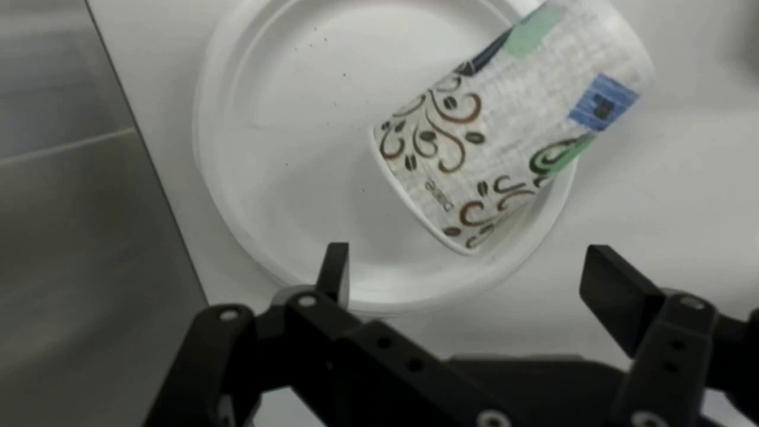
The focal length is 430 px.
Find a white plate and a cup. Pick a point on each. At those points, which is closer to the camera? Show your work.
White plate: at (317, 64), depth ≈ 25.2 cm
Cup: at (478, 143), depth ≈ 18.8 cm
Depths: 18.8 < 25.2
Answer: cup
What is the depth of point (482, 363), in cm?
9.5
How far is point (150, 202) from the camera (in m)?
0.28
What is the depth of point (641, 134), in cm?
26.4
